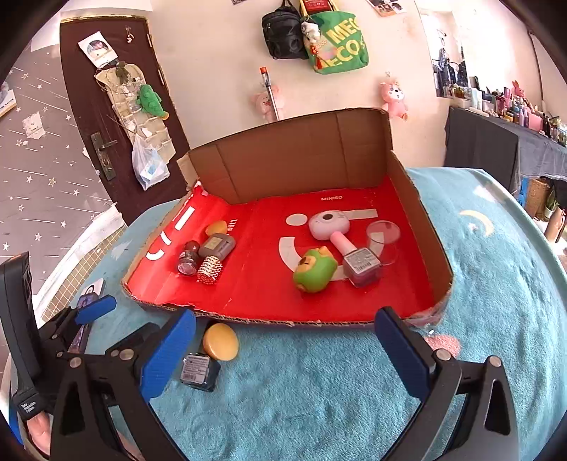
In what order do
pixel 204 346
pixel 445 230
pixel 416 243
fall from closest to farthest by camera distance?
pixel 204 346, pixel 416 243, pixel 445 230

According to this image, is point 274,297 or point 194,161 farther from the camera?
point 194,161

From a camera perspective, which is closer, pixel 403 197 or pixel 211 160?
pixel 403 197

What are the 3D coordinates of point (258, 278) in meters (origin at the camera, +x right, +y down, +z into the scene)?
(-0.030, 0.038, 0.256)

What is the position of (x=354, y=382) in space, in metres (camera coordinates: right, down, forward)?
(0.057, 0.110, 0.145)

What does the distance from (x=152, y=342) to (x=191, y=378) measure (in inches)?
4.85

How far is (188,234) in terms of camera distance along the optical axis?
1.122ft

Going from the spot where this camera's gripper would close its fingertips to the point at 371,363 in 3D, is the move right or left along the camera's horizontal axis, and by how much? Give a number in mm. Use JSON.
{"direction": "right", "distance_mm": 72}

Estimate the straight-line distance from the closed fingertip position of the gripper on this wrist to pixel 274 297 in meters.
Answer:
0.103

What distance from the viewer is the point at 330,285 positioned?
0.224m

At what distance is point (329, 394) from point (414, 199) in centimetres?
20.0

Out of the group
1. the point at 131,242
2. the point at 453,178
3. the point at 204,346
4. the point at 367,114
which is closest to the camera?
the point at 204,346

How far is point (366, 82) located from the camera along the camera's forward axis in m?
0.945

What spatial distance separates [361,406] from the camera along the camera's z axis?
5.01 inches

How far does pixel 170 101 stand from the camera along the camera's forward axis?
112.2 cm

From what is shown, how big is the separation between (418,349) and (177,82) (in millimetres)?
1708

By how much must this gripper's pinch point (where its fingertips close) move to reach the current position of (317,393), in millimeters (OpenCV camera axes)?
(26, 83, 17)

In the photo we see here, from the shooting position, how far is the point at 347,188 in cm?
35.5

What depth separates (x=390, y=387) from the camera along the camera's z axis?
0.430 ft

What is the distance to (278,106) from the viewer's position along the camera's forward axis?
1069 millimetres

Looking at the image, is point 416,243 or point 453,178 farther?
point 453,178

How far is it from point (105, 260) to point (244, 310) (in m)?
0.500

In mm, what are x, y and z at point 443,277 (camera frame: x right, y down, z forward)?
(118, 23, 128)

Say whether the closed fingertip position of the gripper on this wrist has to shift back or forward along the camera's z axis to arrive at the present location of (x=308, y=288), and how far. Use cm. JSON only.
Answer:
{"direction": "forward", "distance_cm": 7.6}

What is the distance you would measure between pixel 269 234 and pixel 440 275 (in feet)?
0.768

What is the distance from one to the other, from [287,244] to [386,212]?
14.9cm

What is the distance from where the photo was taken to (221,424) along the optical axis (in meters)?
0.137
